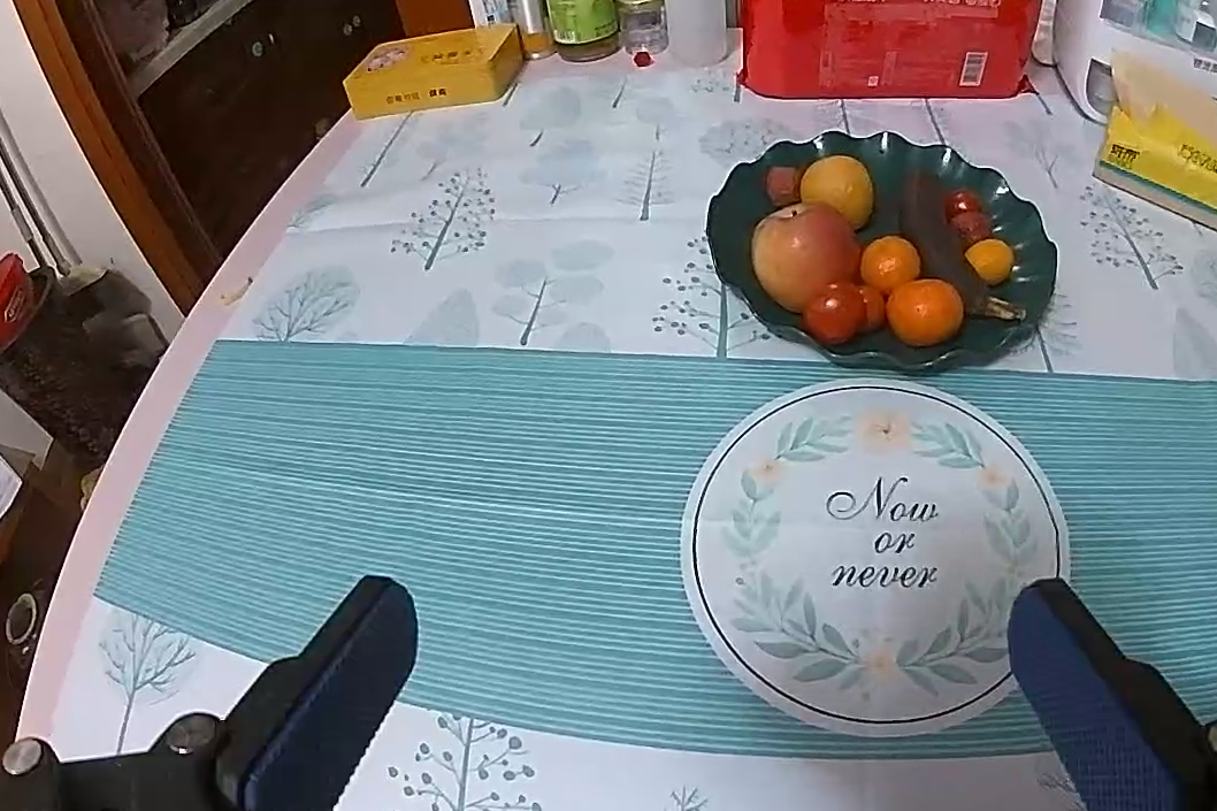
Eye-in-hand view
Q: With the gripper opened to 10cm, will the apple at (808,250) fit between the fingers? (yes/no)
A: yes
